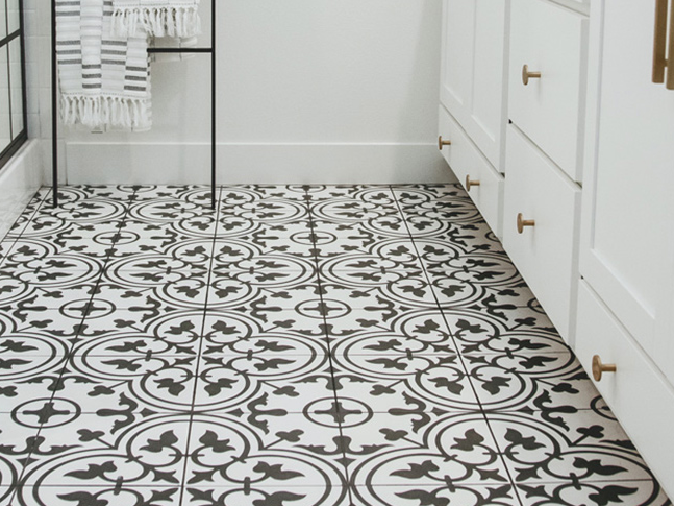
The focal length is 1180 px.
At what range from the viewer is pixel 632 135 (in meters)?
1.86

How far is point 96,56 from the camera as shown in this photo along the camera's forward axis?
11.3 ft

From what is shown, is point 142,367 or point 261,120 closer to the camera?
point 142,367

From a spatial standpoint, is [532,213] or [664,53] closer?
[664,53]

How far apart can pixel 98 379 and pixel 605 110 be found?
109 cm

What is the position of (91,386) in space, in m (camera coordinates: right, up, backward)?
(-0.48, -0.26, -2.29)

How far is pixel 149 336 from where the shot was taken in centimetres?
255

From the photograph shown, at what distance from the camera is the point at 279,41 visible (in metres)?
3.75

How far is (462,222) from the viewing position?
11.3 ft

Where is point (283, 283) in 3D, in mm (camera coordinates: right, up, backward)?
(-131, -74, -2903)

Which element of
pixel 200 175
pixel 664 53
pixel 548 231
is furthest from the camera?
pixel 200 175

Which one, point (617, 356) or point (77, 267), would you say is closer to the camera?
point (617, 356)

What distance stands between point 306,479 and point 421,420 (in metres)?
0.32

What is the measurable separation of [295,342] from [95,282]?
0.62 meters

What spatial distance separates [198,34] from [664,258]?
2077mm

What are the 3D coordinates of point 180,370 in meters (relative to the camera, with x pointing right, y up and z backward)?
(-0.32, -0.24, -2.38)

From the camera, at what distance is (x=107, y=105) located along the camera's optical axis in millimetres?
3492

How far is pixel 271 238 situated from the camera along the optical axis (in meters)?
3.26

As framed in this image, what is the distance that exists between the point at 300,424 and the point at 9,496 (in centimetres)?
55

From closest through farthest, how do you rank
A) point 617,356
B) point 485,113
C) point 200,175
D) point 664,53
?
point 664,53 → point 617,356 → point 485,113 → point 200,175

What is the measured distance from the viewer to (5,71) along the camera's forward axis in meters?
3.37

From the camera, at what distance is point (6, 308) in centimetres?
269

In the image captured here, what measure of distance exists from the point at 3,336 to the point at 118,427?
0.54 m
